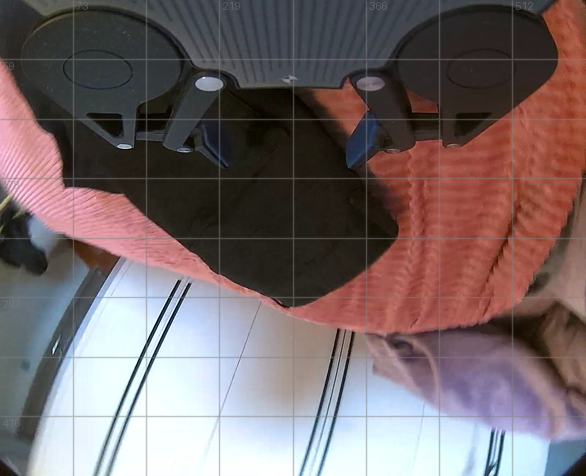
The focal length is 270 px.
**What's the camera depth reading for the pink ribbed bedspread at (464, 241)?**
8.5 inches

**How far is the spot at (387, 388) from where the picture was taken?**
41.3 inches

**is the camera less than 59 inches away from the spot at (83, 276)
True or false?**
false

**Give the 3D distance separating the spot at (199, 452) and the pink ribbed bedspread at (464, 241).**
50.6 inches

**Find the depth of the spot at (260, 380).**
43.5 inches

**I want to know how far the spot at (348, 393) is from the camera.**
41.3 inches

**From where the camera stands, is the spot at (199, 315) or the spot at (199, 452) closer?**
the spot at (199, 452)

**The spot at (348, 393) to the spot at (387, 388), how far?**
7.3 inches

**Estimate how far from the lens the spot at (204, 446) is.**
34.4 inches

